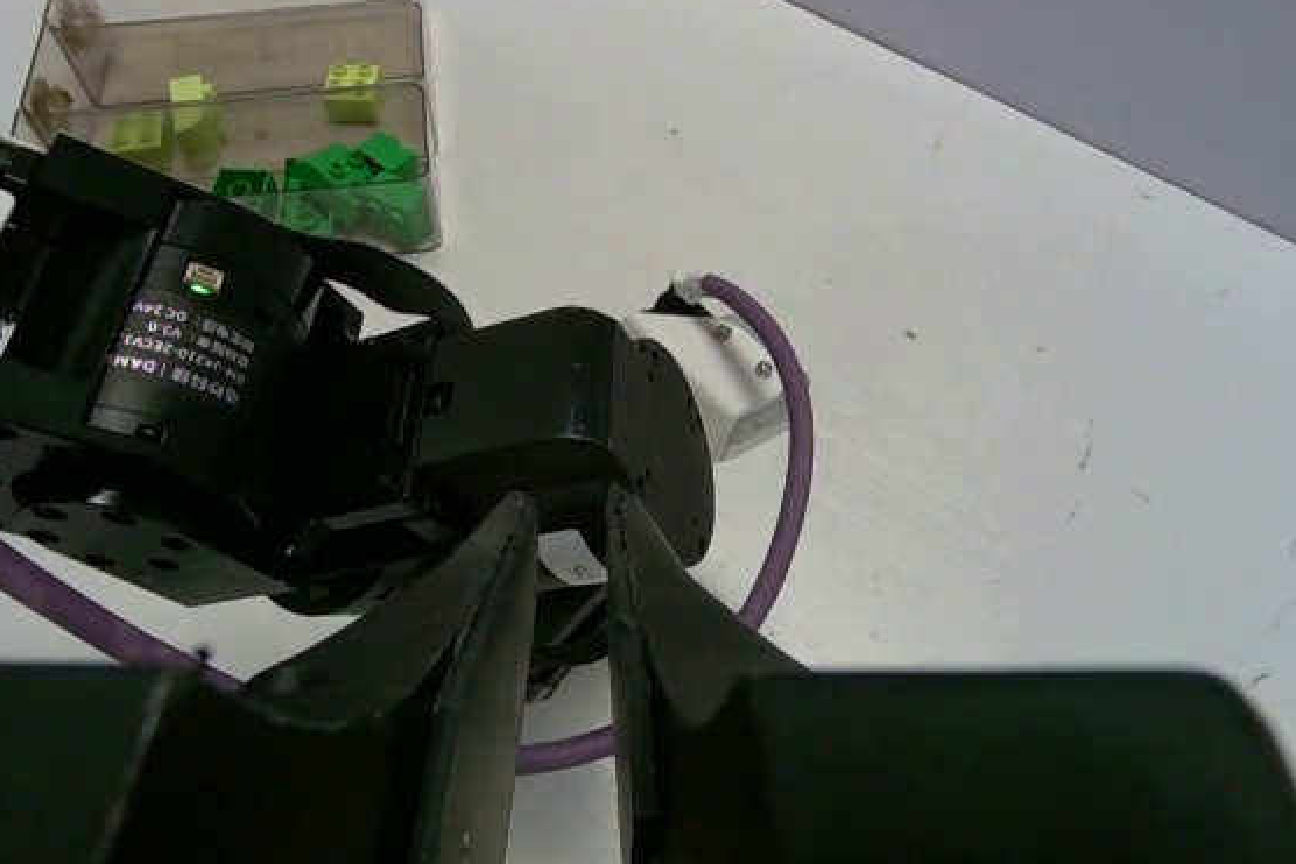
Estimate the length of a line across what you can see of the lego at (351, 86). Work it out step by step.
Physical size ≈ 3.8 cm
Edges: (351, 64), (351, 122)
Size in the image = 122 - 64 = 58 px
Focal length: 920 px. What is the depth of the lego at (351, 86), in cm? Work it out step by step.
Depth = focal length · physical size / size in the image = 920 · 3.8 / 58 = 60.3 cm
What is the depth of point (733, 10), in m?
0.671
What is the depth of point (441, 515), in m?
0.211
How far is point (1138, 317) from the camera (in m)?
0.530
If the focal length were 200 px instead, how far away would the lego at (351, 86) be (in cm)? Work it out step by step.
Depth = focal length · physical size / size in the image = 200 · 3.8 / 58 = 13.1 cm
